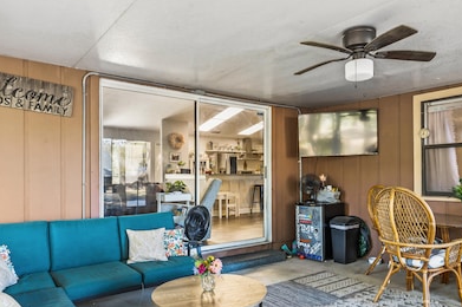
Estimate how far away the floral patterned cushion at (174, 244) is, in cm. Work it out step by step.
Endpoints: (172, 228), (177, 256)
Real span ≈ 31.0 cm
Span in the image = √((177 − 172)² + (256 − 228)²) = 28 px
Focal length ≈ 350 px
Distance from the camera = focal length × real span / span in the image = 350 × 31.0 / 28 = 387.5 cm
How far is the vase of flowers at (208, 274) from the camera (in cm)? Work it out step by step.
Endpoints: (208, 255), (208, 292)
Real span ≈ 26.8 cm
Span in the image = 292 − 255 = 37 px
Distance from the camera = focal length × real span / span in the image = 350 × 26.8 / 37 = 253.5 cm
